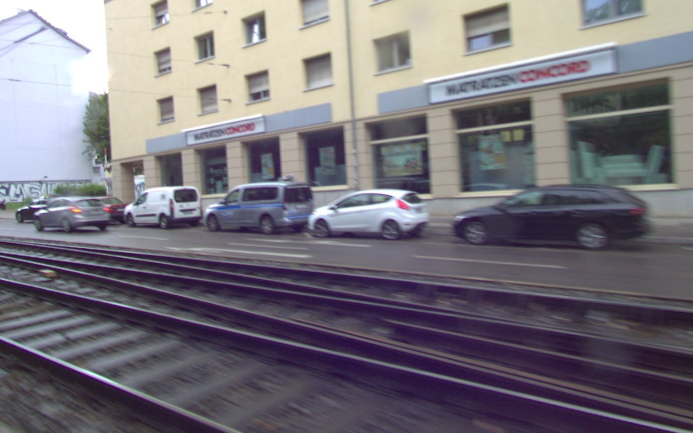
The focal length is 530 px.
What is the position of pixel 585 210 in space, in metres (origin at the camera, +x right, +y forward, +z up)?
(5.45, 12.90, 0.17)

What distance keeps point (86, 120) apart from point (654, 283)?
195 ft

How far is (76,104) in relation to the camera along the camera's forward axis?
5719 cm

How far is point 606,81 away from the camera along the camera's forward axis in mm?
16875

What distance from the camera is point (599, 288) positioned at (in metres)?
7.04

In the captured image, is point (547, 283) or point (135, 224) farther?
point (135, 224)

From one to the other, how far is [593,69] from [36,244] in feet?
56.1

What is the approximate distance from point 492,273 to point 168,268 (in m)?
5.78

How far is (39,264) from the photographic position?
399 inches

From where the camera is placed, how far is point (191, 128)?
27.9 meters

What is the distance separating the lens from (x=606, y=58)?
662 inches

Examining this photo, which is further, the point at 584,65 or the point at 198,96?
the point at 198,96

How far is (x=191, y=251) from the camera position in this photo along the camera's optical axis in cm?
1178

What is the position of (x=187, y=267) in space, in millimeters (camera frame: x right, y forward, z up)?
(-2895, 9456, -901)

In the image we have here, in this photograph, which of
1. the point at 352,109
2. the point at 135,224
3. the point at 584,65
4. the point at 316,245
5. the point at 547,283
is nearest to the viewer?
the point at 547,283

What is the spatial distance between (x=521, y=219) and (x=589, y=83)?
6.24 m

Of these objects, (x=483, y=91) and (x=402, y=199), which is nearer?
(x=402, y=199)

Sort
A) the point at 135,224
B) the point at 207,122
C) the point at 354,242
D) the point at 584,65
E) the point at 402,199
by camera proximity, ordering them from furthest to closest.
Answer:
1. the point at 207,122
2. the point at 135,224
3. the point at 584,65
4. the point at 402,199
5. the point at 354,242

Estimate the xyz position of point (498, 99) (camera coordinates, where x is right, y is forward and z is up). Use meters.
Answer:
(5.16, 18.74, 3.93)

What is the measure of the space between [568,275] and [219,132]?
2135 cm

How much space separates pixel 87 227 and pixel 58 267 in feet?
39.1

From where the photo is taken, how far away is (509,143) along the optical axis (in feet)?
148

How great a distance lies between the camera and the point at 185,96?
28425 millimetres
